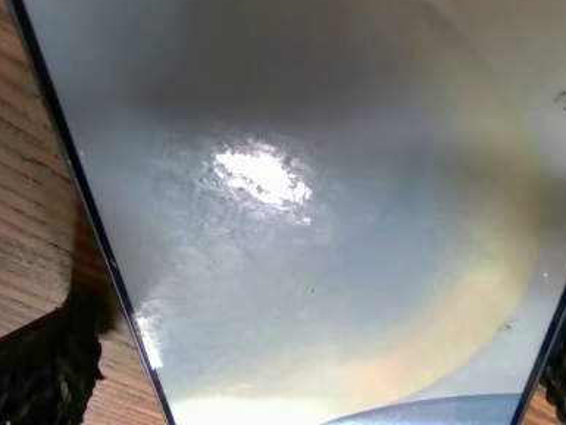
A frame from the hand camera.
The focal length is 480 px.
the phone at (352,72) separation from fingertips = 5.5 centimeters
